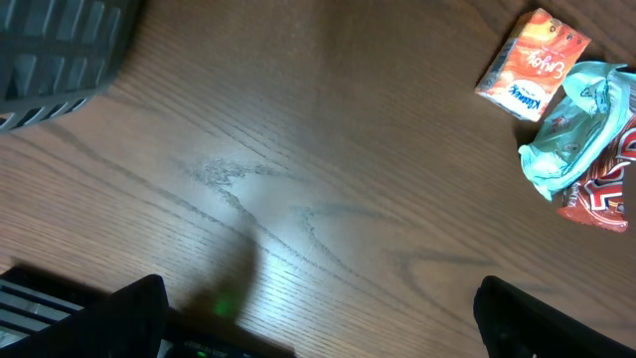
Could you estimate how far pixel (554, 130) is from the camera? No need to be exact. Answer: Roughly 29 cm.
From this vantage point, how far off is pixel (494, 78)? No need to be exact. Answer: Roughly 26 cm.
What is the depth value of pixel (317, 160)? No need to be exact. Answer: Roughly 30 cm.
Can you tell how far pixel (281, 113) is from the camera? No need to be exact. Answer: Roughly 29 cm.
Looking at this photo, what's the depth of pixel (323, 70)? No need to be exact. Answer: Roughly 28 cm.
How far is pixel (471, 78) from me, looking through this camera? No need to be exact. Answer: Roughly 29 cm.
